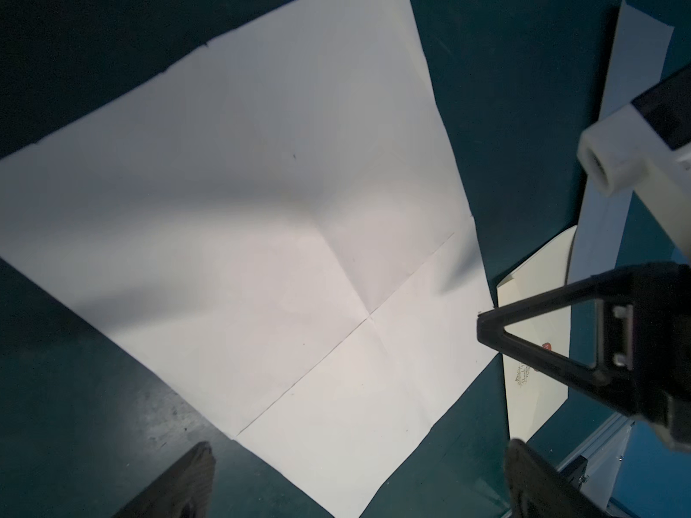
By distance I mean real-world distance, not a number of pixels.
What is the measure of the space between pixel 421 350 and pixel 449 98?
149mm

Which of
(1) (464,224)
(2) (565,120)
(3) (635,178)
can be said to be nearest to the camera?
(3) (635,178)

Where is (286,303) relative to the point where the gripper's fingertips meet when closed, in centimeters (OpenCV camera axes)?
(-3.4, -3.6, 5.5)

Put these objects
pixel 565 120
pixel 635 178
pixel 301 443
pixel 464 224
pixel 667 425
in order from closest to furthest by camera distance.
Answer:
pixel 667 425, pixel 635 178, pixel 301 443, pixel 464 224, pixel 565 120

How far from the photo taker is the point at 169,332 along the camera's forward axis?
12.6 cm

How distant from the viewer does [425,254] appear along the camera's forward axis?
18.2 centimetres

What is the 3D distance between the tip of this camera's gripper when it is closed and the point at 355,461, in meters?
0.126

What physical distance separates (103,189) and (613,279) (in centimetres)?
22.0

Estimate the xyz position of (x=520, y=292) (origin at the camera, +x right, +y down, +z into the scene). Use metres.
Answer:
(0.152, 0.028, 0.241)

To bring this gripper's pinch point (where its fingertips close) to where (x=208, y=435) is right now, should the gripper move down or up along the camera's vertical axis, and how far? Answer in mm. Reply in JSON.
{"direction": "down", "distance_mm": 24}

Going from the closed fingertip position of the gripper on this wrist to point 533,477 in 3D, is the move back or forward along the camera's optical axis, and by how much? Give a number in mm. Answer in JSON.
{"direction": "back", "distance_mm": 22}

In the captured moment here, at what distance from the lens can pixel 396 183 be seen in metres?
0.162

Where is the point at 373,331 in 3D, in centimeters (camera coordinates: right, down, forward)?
(1.8, 4.3, 17.5)

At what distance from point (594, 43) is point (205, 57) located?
267mm

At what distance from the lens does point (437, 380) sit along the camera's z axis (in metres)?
0.215

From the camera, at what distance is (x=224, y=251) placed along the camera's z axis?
0.425ft

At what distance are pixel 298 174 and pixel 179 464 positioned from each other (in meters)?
0.109

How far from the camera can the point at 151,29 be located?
0.107 metres

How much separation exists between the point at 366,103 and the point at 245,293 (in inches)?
4.06

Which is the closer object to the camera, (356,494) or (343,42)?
(343,42)

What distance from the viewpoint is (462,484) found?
0.267m

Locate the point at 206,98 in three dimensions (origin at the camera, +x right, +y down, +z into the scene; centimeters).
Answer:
(-5.2, -5.6, 11.7)

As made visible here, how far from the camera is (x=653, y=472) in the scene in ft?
1.625

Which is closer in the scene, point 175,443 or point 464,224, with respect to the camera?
point 175,443

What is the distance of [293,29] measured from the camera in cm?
12.6

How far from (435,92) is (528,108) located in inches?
3.31

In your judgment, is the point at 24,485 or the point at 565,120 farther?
the point at 565,120
